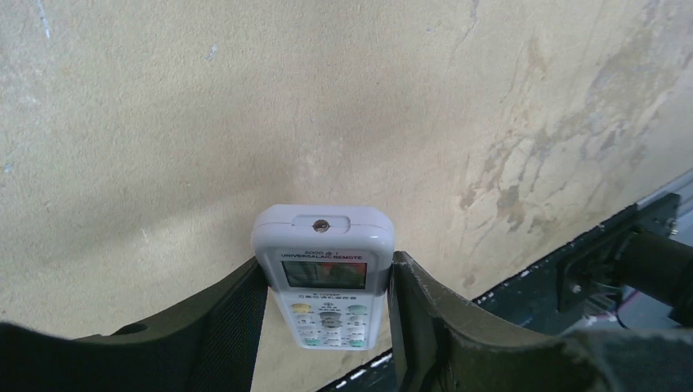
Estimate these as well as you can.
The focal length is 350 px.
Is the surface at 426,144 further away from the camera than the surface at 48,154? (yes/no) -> Yes
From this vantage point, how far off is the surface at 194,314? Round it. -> About 8 centimeters
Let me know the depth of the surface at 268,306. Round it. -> About 21 centimeters
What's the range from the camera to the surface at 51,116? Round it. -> About 14 centimeters
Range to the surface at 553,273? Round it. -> About 35 centimeters
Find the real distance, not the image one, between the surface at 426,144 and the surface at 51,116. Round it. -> About 19 centimeters
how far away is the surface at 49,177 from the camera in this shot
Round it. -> About 14 centimeters
